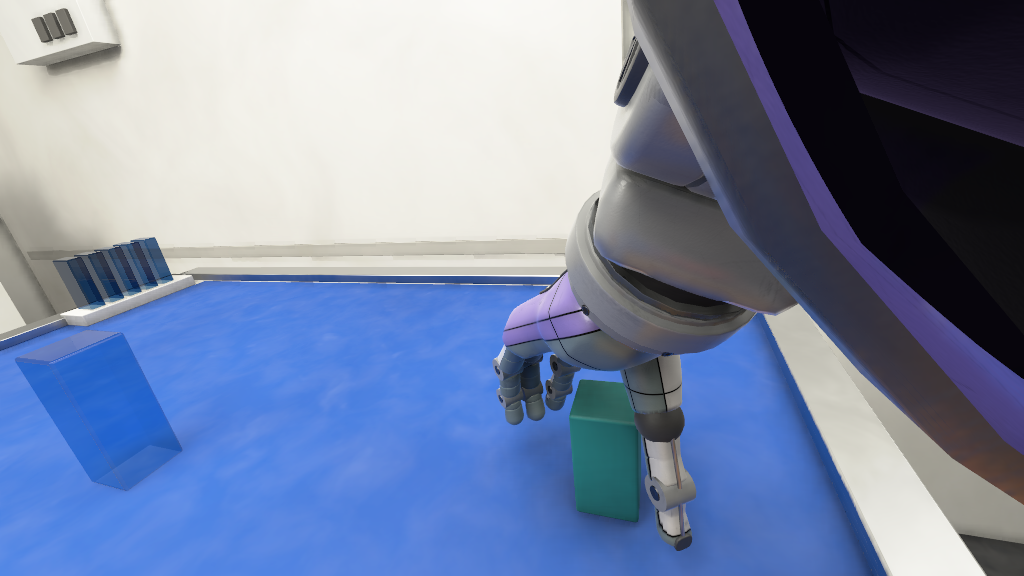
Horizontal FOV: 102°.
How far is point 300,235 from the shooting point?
1324 millimetres

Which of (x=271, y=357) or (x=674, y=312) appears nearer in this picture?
(x=674, y=312)

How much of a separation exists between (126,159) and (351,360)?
158.4 centimetres

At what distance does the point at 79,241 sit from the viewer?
1.70 m

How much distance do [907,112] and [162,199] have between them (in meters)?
1.91

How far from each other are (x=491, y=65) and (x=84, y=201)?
67.38 inches

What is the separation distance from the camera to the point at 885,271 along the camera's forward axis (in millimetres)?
15

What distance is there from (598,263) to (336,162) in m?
1.22

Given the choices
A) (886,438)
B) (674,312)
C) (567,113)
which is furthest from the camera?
(567,113)

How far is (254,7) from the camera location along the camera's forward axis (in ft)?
3.54

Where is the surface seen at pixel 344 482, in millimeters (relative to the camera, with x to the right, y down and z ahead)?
(-120, 140, 302)

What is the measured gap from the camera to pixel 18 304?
6.379 ft

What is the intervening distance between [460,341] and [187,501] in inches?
10.48

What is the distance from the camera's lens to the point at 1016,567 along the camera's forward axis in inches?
38.93

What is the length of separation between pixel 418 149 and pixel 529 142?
0.30 meters

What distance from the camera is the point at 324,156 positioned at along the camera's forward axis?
1184mm

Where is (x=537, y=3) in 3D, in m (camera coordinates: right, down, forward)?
(0.053, -0.595, 0.878)

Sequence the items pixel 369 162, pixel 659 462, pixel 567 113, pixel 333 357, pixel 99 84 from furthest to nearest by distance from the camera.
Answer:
pixel 99 84 → pixel 369 162 → pixel 567 113 → pixel 333 357 → pixel 659 462

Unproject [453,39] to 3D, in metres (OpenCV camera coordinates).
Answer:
(-0.133, -0.567, 0.957)

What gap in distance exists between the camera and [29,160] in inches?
63.07

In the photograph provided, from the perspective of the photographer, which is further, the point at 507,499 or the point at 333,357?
the point at 333,357

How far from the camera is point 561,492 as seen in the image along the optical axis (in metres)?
0.27

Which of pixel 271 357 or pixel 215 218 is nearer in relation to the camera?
pixel 271 357
